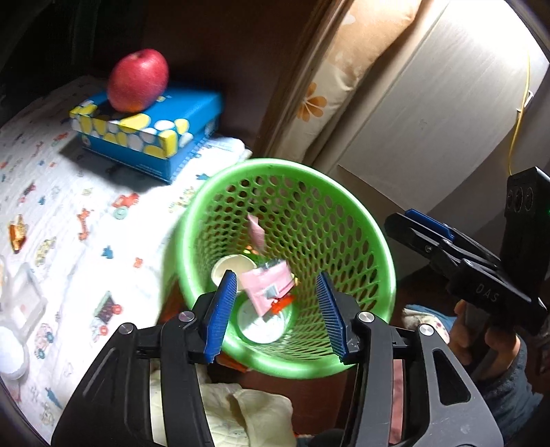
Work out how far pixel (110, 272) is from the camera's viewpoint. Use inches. 6.9in
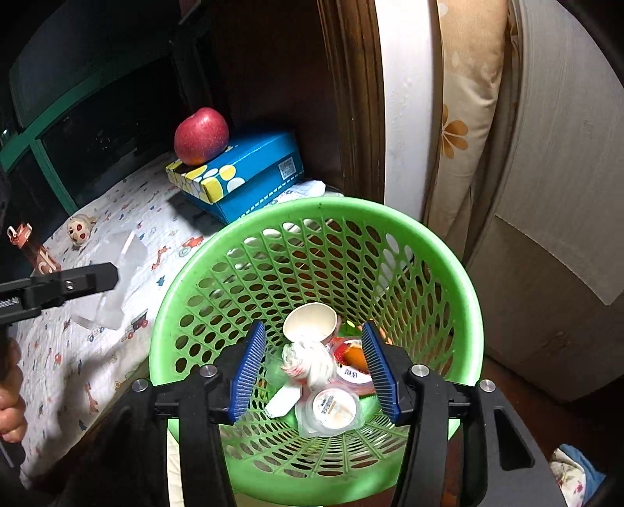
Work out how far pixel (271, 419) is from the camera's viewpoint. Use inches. 10.5in
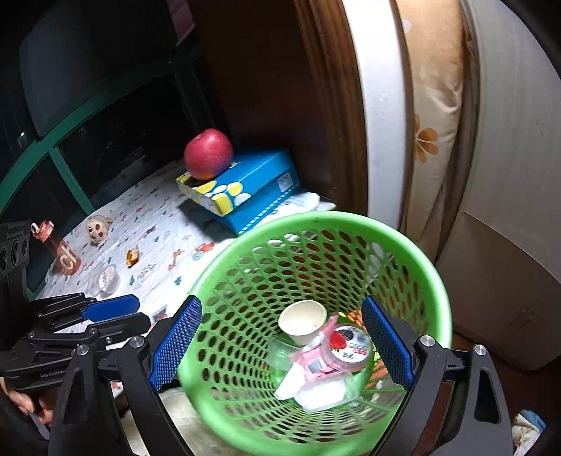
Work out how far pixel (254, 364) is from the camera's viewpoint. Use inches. 11.9in
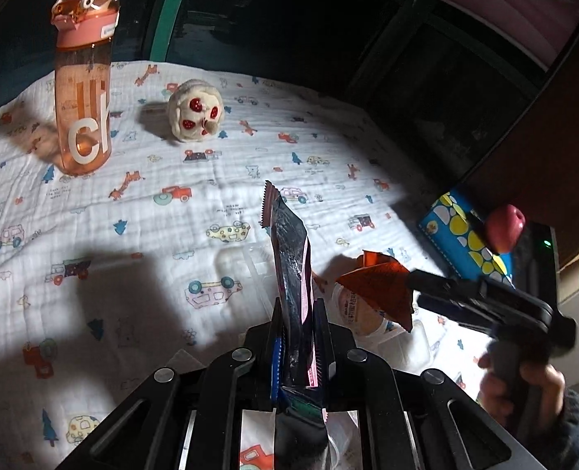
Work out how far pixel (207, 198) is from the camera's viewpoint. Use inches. 11.2in
